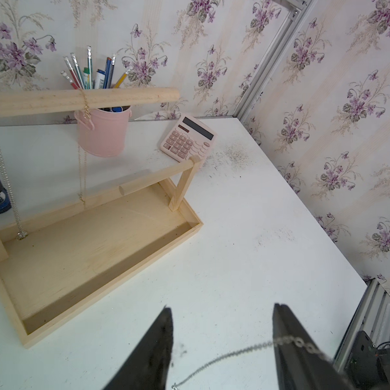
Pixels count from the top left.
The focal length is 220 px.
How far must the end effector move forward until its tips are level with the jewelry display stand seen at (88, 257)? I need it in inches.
8 inches.
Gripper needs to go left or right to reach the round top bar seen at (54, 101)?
Left.
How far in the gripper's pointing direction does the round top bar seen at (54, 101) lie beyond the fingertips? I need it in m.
0.15 meters.
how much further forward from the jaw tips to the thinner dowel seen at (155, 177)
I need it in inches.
10 inches.
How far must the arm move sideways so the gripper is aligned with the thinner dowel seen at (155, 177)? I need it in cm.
Left by 11 centimeters.
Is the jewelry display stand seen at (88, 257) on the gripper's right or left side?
Left.
